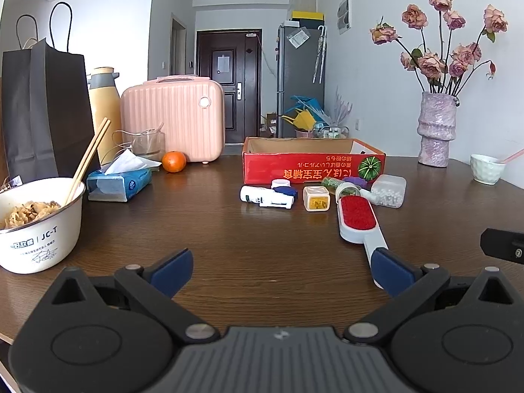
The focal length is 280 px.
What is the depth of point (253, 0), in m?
4.011
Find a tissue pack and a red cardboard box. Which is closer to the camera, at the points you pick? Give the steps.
Tissue pack: at (115, 187), depth ~ 48.0 cm
Red cardboard box: at (302, 160), depth ~ 60.4 cm
Depths: 48.0 < 60.4
Closer to the camera: tissue pack
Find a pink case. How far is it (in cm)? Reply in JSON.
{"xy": [187, 103], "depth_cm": 70.8}
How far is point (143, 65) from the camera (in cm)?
251.1
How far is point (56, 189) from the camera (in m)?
0.353
